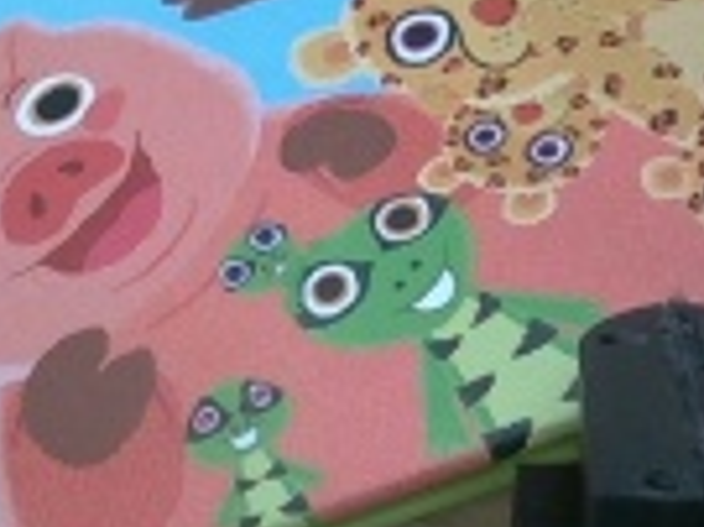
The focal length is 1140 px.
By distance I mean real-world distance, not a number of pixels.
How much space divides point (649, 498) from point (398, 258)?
0.044 m

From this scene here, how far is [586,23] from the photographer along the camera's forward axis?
0.112 m

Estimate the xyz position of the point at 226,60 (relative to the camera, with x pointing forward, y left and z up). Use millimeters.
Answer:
(125, 12, 21)

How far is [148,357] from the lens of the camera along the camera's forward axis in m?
0.108

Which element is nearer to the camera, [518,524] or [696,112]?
[518,524]

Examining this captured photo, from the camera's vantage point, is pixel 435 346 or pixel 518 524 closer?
pixel 518 524

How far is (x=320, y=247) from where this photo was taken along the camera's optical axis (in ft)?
0.355

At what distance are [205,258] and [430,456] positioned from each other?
0.096ft

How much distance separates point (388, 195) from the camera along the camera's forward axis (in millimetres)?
109

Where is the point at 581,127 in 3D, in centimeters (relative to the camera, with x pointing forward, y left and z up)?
(10.5, -2.2, 1.3)

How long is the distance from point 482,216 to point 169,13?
0.048 m

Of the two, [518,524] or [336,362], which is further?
[336,362]

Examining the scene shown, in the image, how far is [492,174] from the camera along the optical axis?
0.107 m

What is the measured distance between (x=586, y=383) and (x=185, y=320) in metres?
0.041

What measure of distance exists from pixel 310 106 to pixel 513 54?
21mm

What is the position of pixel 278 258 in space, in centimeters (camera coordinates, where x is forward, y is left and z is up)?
(10.9, 0.6, 0.0)

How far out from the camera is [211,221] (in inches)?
4.40

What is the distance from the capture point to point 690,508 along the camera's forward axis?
0.217ft

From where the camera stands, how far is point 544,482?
0.267 ft

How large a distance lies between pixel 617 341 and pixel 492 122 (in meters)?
0.030

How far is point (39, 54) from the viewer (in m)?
0.136
